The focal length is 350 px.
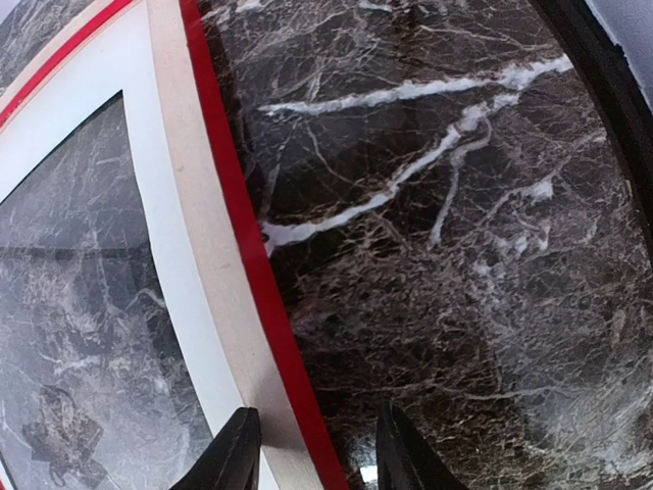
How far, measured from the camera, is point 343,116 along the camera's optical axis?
0.370 feet

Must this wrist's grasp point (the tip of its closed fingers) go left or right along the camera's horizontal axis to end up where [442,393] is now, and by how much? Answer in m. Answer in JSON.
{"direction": "right", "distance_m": 0.040}

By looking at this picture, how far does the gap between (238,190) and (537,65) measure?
117 mm

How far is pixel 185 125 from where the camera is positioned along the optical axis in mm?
119

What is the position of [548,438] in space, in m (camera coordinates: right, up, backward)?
(0.081, -0.067, -0.091)

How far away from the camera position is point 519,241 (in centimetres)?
9.8

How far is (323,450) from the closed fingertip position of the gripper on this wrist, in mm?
24

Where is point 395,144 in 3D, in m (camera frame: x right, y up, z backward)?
(0.025, 0.033, -0.108)

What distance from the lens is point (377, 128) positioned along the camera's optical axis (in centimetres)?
11.0

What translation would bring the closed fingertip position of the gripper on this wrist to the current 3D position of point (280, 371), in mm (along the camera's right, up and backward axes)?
(-12, 12, -14)

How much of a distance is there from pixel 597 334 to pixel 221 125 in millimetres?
153

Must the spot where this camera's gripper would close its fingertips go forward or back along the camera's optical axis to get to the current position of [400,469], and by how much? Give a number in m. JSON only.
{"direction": "back", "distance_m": 0.023}

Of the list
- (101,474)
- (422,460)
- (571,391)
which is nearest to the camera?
(422,460)

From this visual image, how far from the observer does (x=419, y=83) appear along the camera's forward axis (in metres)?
0.107

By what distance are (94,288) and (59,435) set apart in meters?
0.107

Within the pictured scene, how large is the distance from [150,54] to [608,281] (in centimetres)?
20.3

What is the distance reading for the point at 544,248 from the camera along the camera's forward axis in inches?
3.76

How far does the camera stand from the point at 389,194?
4.27 inches

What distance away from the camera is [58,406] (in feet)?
0.482

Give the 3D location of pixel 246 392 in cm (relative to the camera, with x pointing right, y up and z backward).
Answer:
(-2.4, -5.0, -11.2)

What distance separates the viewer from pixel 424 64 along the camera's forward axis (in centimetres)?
10.6

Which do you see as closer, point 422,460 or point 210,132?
point 422,460

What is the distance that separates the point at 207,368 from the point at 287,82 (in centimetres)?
10.9

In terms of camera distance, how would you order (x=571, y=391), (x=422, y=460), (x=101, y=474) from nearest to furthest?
(x=422, y=460), (x=571, y=391), (x=101, y=474)

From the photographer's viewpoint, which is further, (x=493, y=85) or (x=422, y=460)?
(x=493, y=85)
